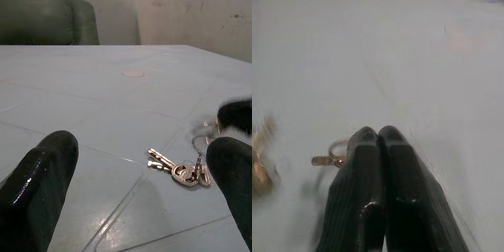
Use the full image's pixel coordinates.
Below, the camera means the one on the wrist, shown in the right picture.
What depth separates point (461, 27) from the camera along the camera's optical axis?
0.38 m

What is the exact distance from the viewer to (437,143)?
0.548 feet

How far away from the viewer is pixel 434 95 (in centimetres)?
21.5

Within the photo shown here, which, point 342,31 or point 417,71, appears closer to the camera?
point 417,71

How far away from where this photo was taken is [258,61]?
21.6 cm

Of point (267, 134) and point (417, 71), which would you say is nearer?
point (267, 134)

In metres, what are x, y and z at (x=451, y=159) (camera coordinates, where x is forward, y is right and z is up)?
(0.157, 0.052, -0.024)

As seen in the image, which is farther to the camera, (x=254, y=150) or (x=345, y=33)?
(x=345, y=33)

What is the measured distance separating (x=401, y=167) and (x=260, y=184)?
0.307ft

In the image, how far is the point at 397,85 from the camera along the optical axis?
0.22 metres

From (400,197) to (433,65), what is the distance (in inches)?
9.04

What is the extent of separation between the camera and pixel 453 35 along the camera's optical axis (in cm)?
34.9

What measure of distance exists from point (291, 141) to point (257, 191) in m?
0.04

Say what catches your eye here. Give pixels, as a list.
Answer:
- key ring (332, 155)

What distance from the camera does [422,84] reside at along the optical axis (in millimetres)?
228

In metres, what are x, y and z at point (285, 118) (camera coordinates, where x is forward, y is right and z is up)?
(0.163, -0.072, 0.006)

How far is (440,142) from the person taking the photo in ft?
0.55

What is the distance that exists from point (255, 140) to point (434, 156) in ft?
0.41
